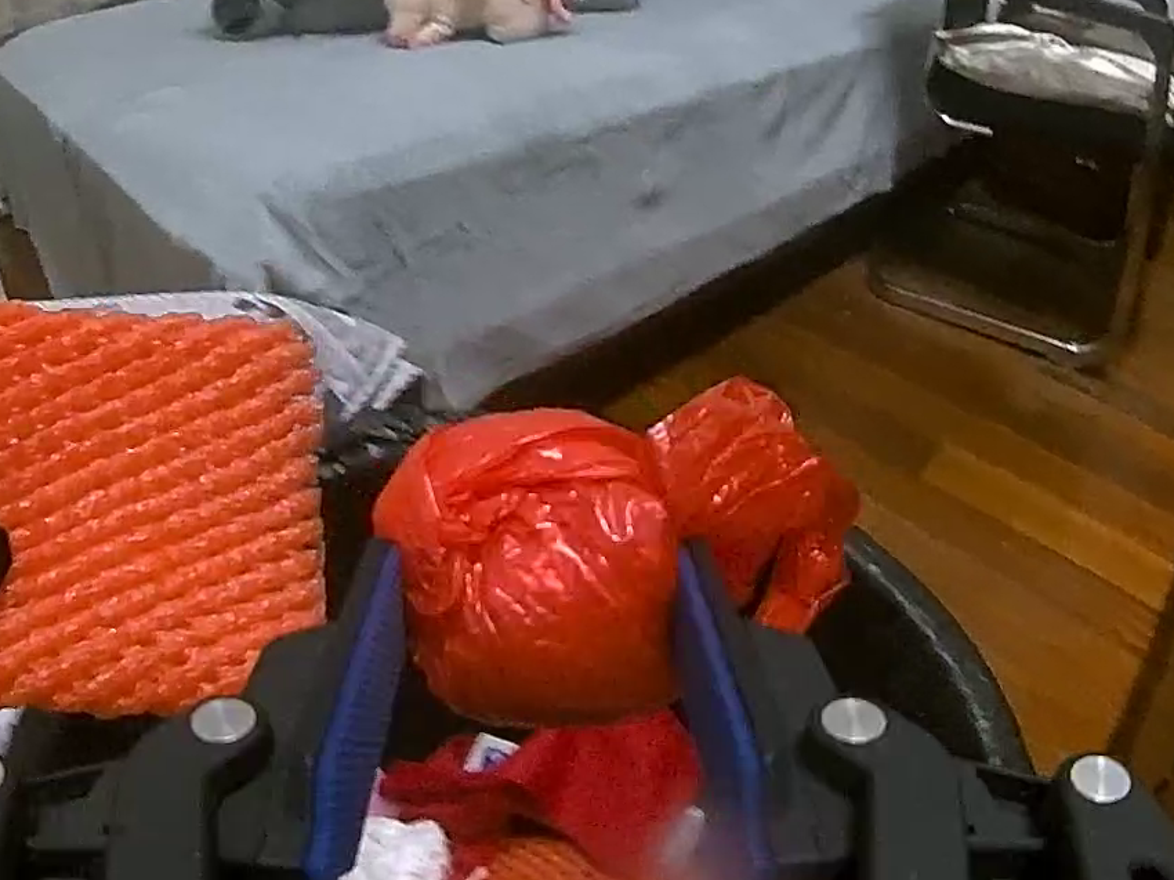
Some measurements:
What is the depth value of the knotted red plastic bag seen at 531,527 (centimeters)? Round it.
12
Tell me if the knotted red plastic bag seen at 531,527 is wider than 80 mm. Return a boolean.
false
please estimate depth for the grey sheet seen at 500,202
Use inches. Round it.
36
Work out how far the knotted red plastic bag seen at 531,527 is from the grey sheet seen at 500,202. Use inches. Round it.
33
